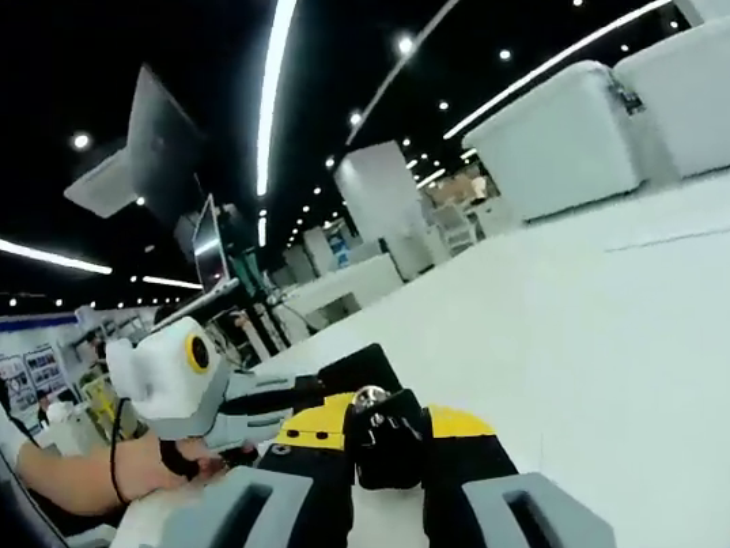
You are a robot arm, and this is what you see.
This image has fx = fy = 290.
From the viewpoint, the point at <608, 104> is farther than the point at <363, 367> by approximately 5.5 inches.
From the viewpoint, the point at <267, 424> is farther than the point at <320, 460> by approximately 3.4 inches.
From the viewpoint, the point at <351, 161> is farther than the point at <530, 324> by approximately 178.7 inches.
The camera sees the point at <485, 142> at a depth of 24.3 inches.
The point at <530, 324> lies at a distance from the point at <363, 367> of about 5.9 inches.
